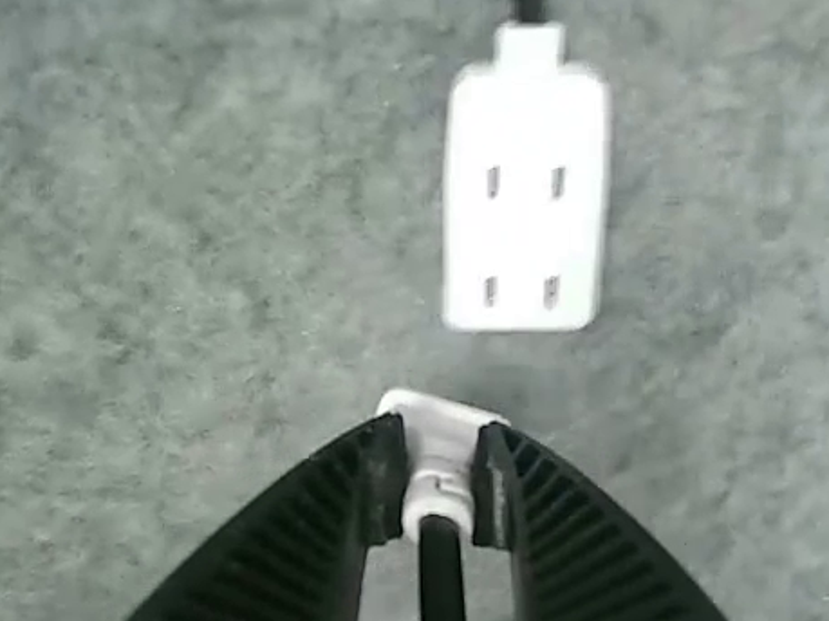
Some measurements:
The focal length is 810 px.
Query: I'd like the distance from the camera to the white plug @ column 432, row 428. [centimeters]
Result: approximately 14.1 cm
Query: Before the grasp: does the double socket @ column 522, row 206 fit within a 1.9 cm grip aperture? Write 1 for yes and 0 for no.
Result: 0
Query: The double socket @ column 522, row 206 is how far from the camera in centimeters?
Result: approximately 15.1 cm
